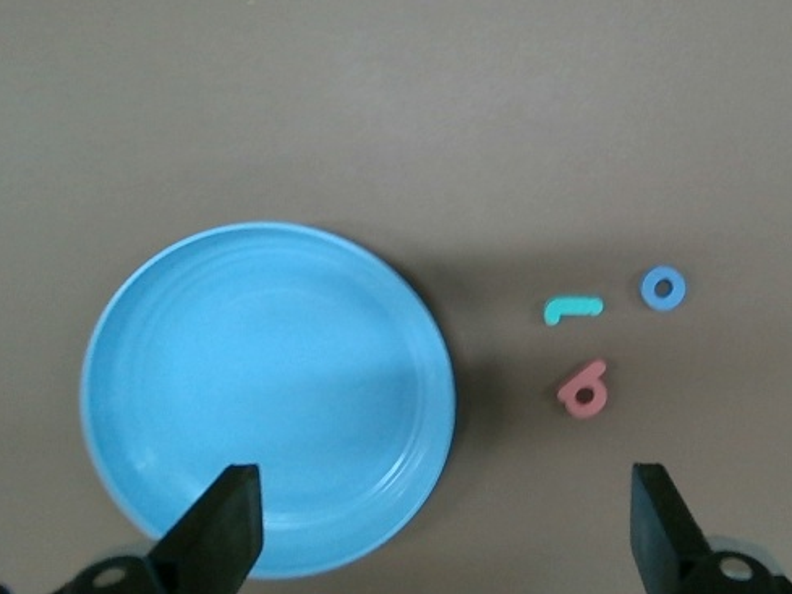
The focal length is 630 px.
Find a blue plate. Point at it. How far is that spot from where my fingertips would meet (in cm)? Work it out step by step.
Where the fingertips would meet: pixel (448, 477), depth ≈ 16.4 cm
Blue plate: pixel (268, 345), depth ≈ 35.2 cm
Forward = object depth - fingertip depth = 35.2 - 16.4 = 18.8 cm
Right of the fingertips ≈ -11.3 cm
Down from the fingertips ≈ -0.3 cm
Distance = √(forward² + right² + down²) = √(18.8² + (-11.3)² + (-0.3)²) = 21.9 cm
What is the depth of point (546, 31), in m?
0.34
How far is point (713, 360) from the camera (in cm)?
36.7
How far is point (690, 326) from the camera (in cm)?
36.5
